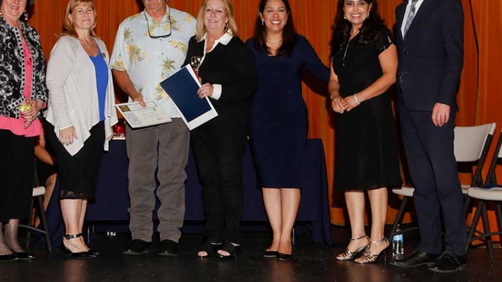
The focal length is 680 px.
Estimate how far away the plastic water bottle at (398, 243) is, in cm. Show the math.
Edge pixels: (398, 231), (398, 260)
Real size ≈ 19.6 cm
Apparent size = 260 - 231 = 29 px
Depth = focal length × real size / apparent size = 680 × 19.6 / 29 = 459.6 cm
